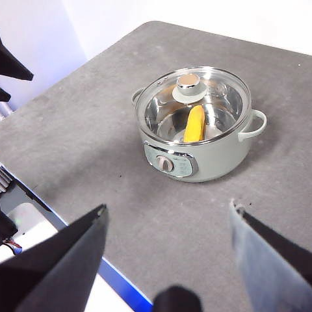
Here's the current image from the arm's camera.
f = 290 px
the pot near (216, 163) span across: 0.248 meters
depth reading for the pot near (216, 163): 0.566 meters
